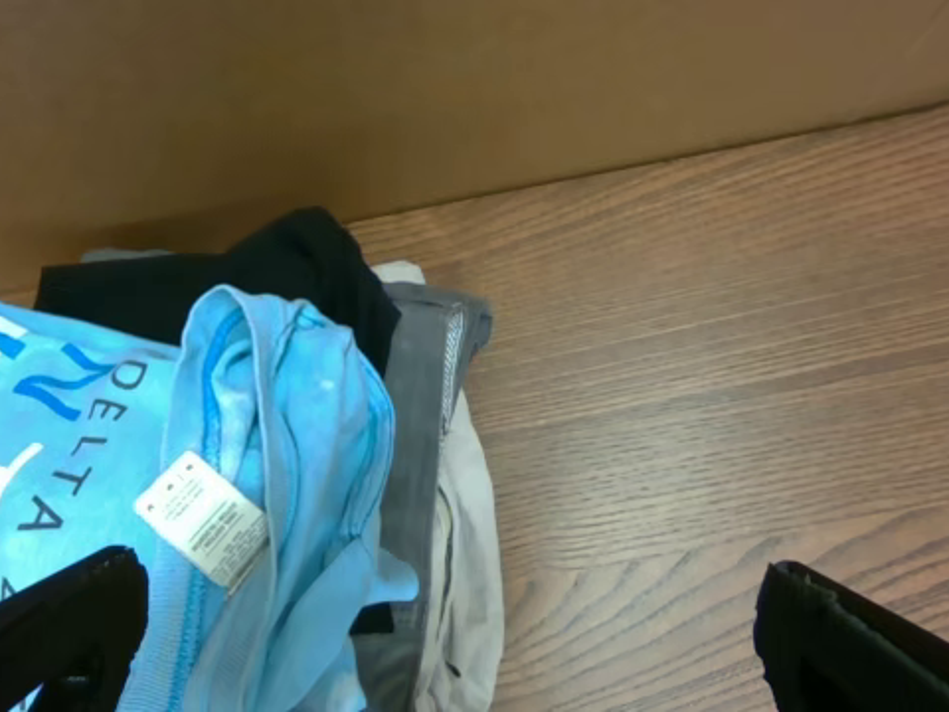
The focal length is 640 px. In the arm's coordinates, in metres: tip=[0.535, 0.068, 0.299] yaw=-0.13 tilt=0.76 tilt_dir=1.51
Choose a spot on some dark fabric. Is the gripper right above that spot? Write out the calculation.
Dark fabric: at (297, 260)
Spot straight below the gripper: (485, 564)
Gap right in the picture: about -0.086 m
Gap up in the picture: about 0.137 m
Picture right, in the arm's axes = (cos(yaw), sin(yaw)) = (cos(-0.13), sin(-0.13)) = (0.992, -0.130)
Picture up, in the arm's axes = (-sin(yaw), cos(yaw)) = (0.130, 0.992)
Move = gap right * picture right + gap up * picture up = -0.086 * (0.992, -0.130) + 0.137 * (0.130, 0.992) = (-0.068, 0.147) m
Target = tip + move = (0.535, 0.068) + (-0.068, 0.147) = (0.467, 0.215) m
Distance to move = sqrt((-0.068)^2 + 0.147^2) = 0.162 m
Lined up (within 0.02 m)? 0.162 >= 0.02, so no
